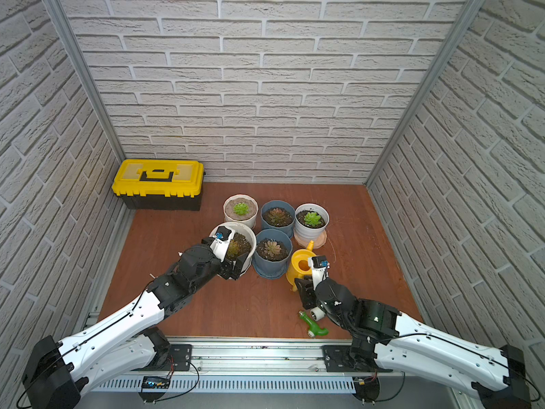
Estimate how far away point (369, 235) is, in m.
1.050
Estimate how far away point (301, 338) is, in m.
0.802
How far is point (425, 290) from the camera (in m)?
0.892
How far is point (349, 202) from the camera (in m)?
1.166
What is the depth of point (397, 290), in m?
0.897
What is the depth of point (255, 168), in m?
1.202
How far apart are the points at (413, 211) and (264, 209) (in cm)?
57.0
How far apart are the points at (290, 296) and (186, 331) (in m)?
0.370
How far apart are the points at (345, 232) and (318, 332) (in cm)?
44.5
